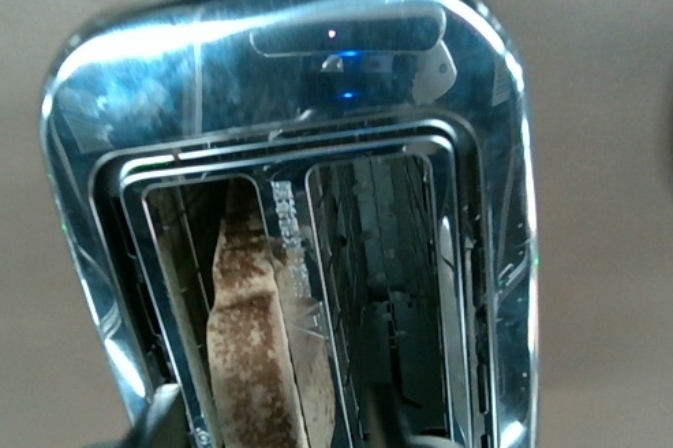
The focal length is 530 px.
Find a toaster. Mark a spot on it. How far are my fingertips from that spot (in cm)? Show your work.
Where the fingertips would meet: at (277, 409), depth ~ 16.4 cm
Toaster: at (347, 86), depth ~ 14.7 cm
Forward = object depth - fingertip depth = 14.7 - 16.4 = -1.7 cm
Right of the fingertips ~ 2.1 cm
Down from the fingertips ~ -9.6 cm
Distance = sqrt(forward**2 + right**2 + down**2) = sqrt((-1.7)**2 + 2.1**2 + (-9.6)**2) = 10.0 cm
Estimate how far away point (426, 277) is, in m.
0.179
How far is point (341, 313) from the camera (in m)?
0.192
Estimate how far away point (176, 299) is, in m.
0.181
